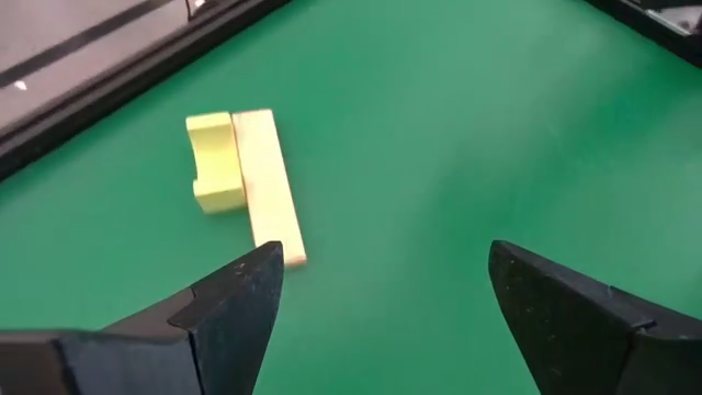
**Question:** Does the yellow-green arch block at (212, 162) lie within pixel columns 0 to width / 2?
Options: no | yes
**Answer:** yes

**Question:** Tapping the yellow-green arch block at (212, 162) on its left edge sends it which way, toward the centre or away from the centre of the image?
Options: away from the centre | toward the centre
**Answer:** toward the centre

